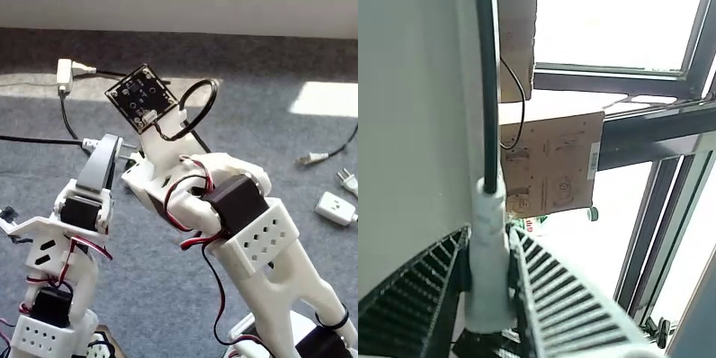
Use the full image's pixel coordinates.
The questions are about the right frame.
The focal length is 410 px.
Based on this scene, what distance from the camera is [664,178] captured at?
3.577ft

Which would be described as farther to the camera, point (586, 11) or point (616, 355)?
point (586, 11)

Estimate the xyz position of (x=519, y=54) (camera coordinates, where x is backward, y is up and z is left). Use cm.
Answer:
(-48.2, 14.7, 2.1)

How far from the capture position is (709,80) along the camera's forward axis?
34.76 inches

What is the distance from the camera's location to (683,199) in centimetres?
110.6

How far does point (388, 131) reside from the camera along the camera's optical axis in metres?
0.474

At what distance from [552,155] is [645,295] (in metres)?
0.915

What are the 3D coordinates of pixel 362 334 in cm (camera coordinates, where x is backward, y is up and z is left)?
(-8.4, -3.3, 3.7)

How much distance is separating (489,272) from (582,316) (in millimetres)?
39

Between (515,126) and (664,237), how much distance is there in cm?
77.9

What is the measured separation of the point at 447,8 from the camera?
0.400 m

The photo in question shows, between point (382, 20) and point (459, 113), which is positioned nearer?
point (382, 20)

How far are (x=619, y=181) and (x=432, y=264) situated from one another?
3.401ft

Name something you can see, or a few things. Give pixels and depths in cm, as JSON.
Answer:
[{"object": "white two-prong plug", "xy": [488, 272], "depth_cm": 12.2}]

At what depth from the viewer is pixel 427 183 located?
0.544 metres

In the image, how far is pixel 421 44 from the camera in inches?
16.41

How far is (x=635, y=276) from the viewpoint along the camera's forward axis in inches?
52.91

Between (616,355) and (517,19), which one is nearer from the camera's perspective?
(616,355)
